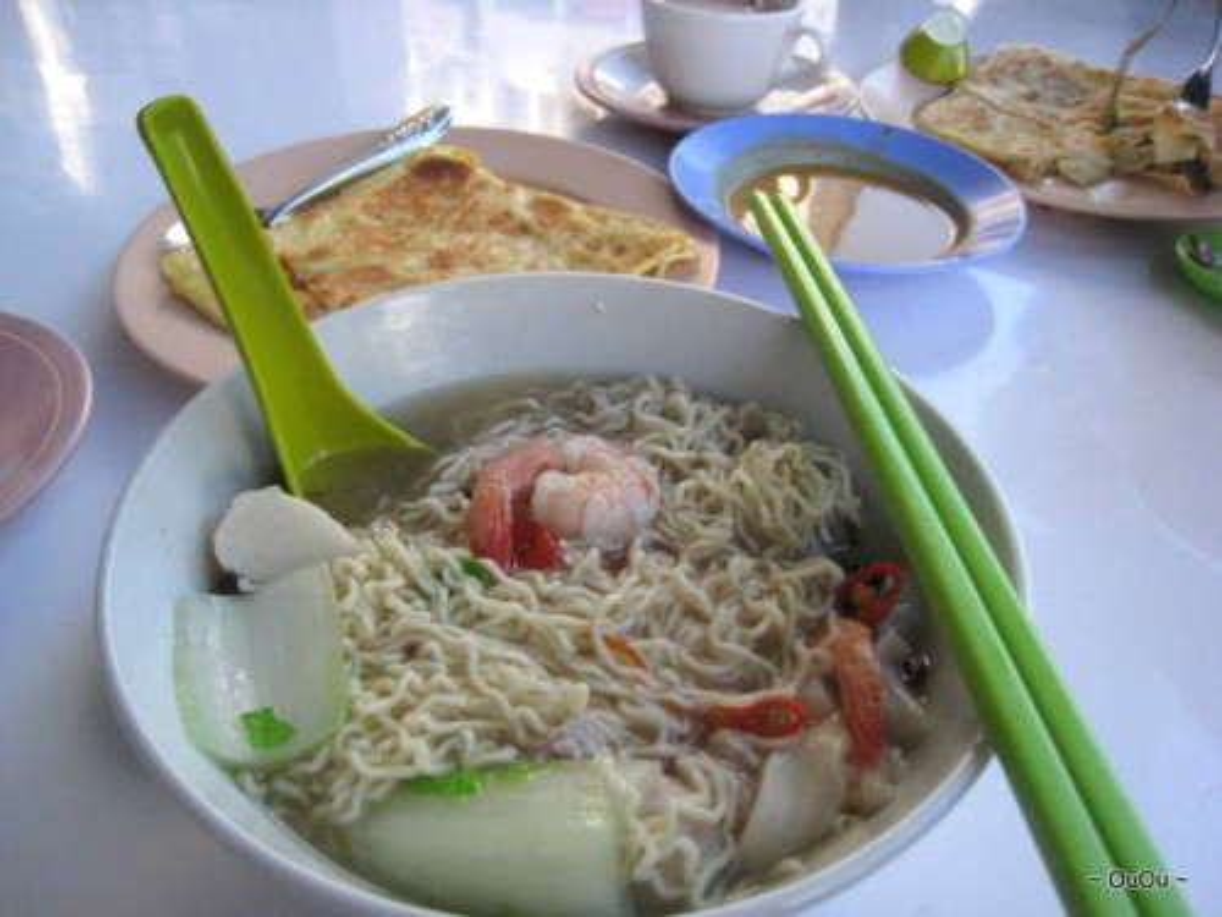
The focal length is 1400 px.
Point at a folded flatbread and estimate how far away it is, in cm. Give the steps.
Location: (441, 235)
Opposite edges: (162, 255), (680, 231)
Size in pixels = √((680 − 162)² + (255 − 231)²) = 519 px
Actual size ≈ 18.1 cm
Distance = focal length × actual size ÷ size in pixels = 1400 × 18.1 ÷ 519 = 48.8 cm
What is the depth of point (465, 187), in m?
0.51
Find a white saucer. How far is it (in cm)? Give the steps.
Location: (653, 108)
Opposite edges: (578, 86), (856, 99)
Size in pixels = √((856 − 578)² + (99 − 86)²) = 278 px
Actual size ≈ 12.4 cm
Distance = focal length × actual size ÷ size in pixels = 1400 × 12.4 ÷ 278 = 62.4 cm
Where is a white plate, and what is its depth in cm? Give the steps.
Location: (321, 157)
Opposite edges: (116, 289), (663, 177)
Size in pixels = √((663 − 116)² + (289 − 177)²) = 558 px
Actual size ≈ 20.8 cm
Distance = focal length × actual size ÷ size in pixels = 1400 × 20.8 ÷ 558 = 52.2 cm
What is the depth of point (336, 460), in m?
0.39
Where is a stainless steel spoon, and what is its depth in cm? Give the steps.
Location: (348, 172)
Opposite edges: (164, 250), (453, 118)
Size in pixels = √((453 − 164)² + (250 − 118)²) = 318 px
Actual size ≈ 12.2 cm
Distance = focal length × actual size ÷ size in pixels = 1400 × 12.2 ÷ 318 = 53.7 cm
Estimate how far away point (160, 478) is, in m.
0.34
